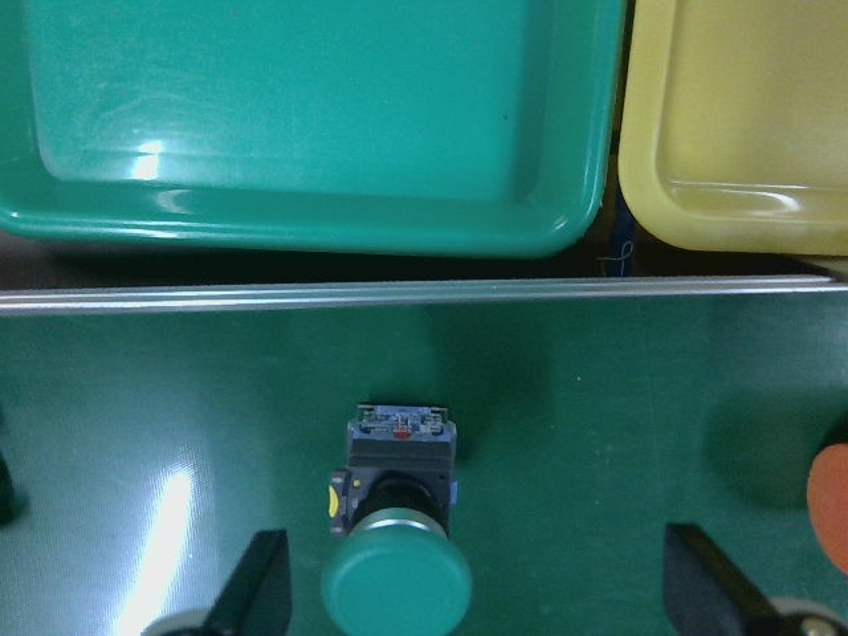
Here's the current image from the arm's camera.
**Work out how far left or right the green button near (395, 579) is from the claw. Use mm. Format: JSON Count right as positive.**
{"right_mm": -20}

